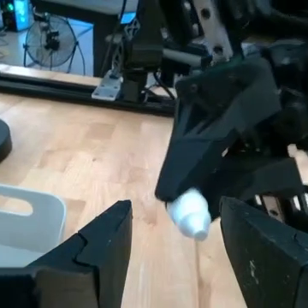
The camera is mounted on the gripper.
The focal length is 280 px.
the white cap @ (x=187, y=212) width (real): 18 millimetres
camera depth of the white cap @ (x=187, y=212): 124 millimetres
